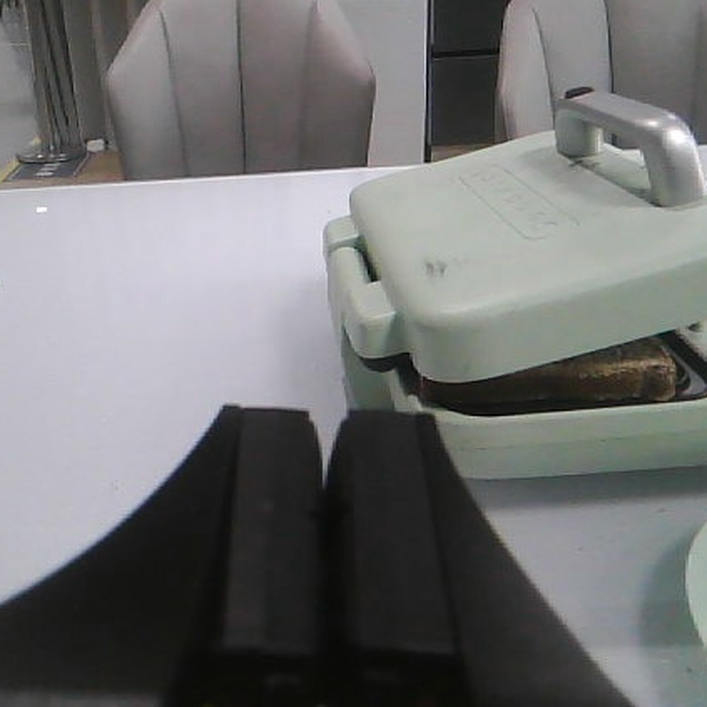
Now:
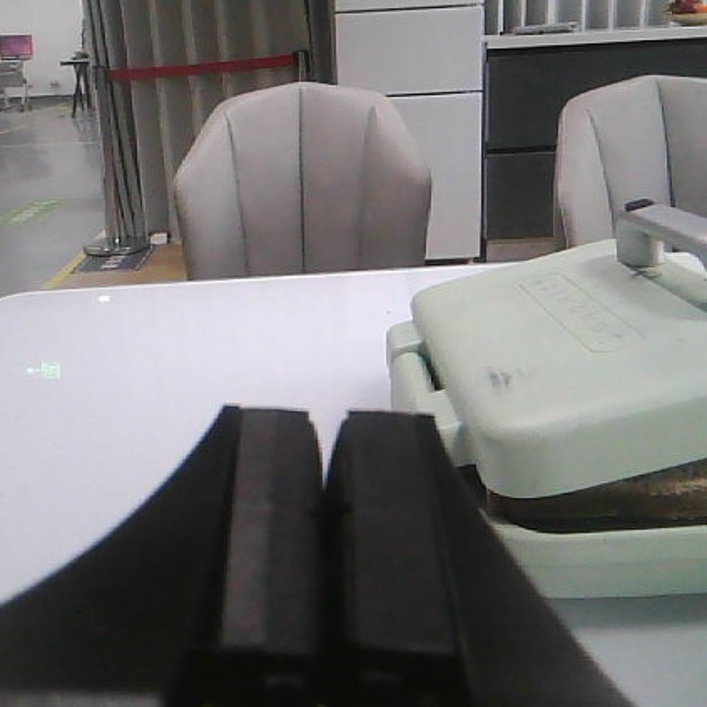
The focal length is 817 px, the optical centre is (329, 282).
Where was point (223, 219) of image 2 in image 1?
[159, 121]
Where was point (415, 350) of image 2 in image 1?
[352, 244]
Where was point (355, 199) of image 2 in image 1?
[296, 101]
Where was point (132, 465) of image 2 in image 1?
[64, 365]
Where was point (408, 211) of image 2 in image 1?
[351, 113]
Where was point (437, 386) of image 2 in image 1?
[372, 278]
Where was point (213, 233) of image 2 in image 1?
[149, 134]
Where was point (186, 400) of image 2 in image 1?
[120, 301]
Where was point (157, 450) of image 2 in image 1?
[90, 350]
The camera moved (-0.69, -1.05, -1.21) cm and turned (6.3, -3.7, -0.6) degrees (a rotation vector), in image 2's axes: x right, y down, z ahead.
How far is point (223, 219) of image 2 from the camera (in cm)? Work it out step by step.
Same point in image 1: (159, 121)
Lens distortion: small
Without the rotation = (159, 121) rotated by (-6.3, 3.7, 0.6) degrees = (217, 213)
Shift in x = 217 - 223 = -6 px, too small to triangulate
Estimated depth ~ 157.5 cm
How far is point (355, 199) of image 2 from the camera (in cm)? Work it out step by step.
Same point in image 1: (296, 101)
Lens distortion: small
Without the rotation = (296, 101) rotated by (-6.3, 3.7, 0.6) degrees = (350, 193)
Shift in y = 193 - 199 = -6 px, too small to triangulate
Estimated depth ~ 161.9 cm
